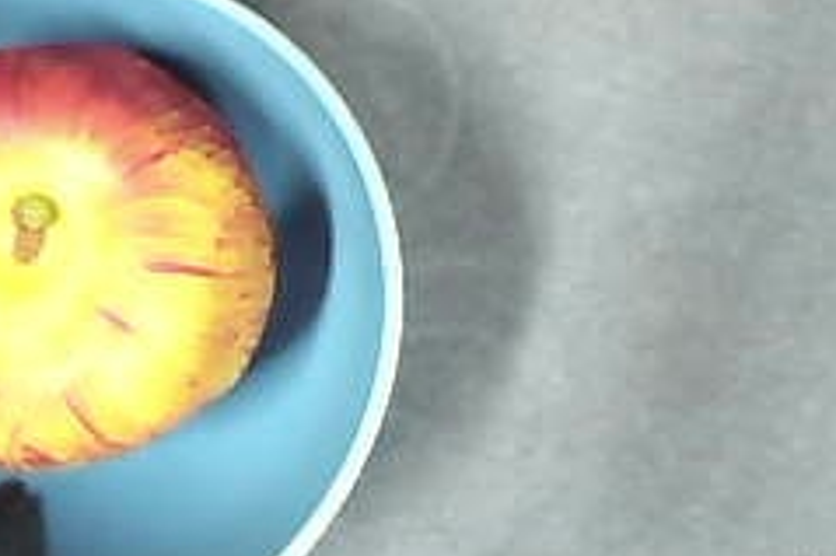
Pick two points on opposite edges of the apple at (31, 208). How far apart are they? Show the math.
Real size ≈ 6.6 cm
Edge pixels: (9, 49), (68, 464)
Size in pixels = √((68 − 9)² + (464 − 49)²) = 419 px
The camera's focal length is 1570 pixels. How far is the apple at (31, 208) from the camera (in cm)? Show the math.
Distance from the camera = focal length × real size / size in pixels = 1570 × 6.6 / 419 = 24.7 cm
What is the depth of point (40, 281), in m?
0.24
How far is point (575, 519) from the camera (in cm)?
30.0
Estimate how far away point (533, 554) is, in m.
0.30
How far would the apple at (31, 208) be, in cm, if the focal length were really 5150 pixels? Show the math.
Distance from the camera = focal length × real size / size in pixels = 5150 × 6.6 / 419 = 81.1 cm
